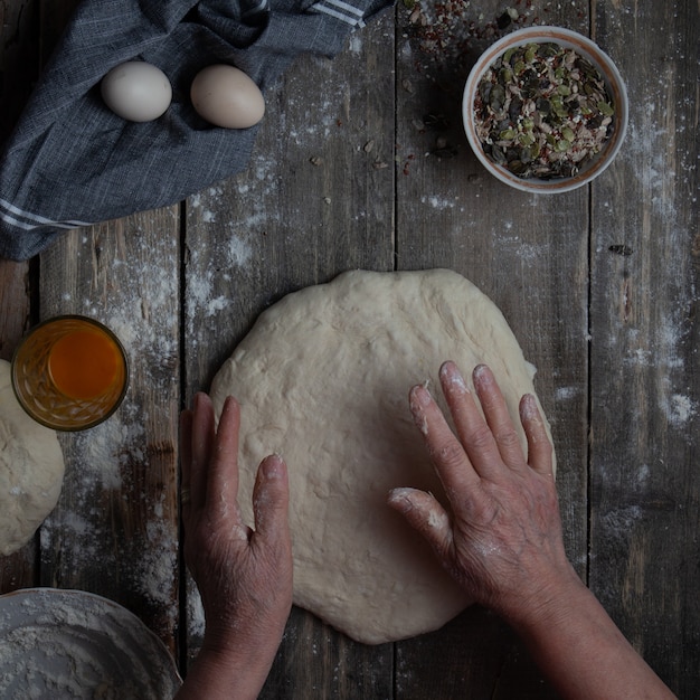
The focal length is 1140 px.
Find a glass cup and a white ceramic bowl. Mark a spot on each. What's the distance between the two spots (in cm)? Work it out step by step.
Glass cup: pixel (69, 372), depth ≈ 83.3 cm
White ceramic bowl: pixel (609, 84), depth ≈ 84.0 cm
Offset in the image plane ≈ 45.1 cm
Depth offset = 84.0 - 83.3 = 0.7 cm
Distance = √(offset in the image plane² + depth offset²) = √(45.1² + 0.7²) = 45.1 cm
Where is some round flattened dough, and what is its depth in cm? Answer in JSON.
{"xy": [362, 434], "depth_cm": 83.6}
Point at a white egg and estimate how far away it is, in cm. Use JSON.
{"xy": [227, 97], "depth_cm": 80.5}
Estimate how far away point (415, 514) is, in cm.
78.2
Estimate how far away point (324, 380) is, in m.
0.840
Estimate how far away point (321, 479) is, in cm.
83.7
